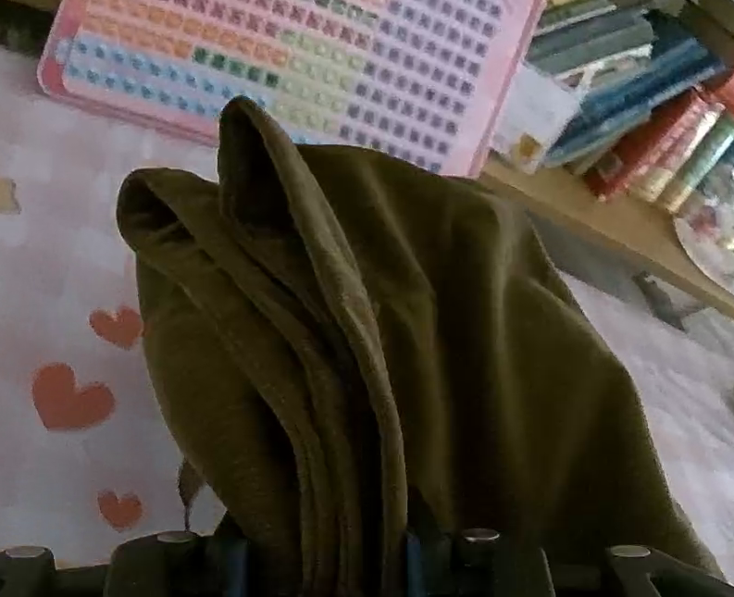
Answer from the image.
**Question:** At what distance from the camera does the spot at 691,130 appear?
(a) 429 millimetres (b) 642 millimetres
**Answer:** b

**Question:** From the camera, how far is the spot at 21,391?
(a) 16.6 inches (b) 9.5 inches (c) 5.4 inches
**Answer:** b

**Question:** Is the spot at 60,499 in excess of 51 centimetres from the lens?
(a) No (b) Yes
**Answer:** a

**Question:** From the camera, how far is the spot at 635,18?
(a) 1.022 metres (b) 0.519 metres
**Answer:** b

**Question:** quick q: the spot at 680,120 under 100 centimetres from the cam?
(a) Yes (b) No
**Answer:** a

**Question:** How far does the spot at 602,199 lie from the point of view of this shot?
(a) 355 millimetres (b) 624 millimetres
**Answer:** b

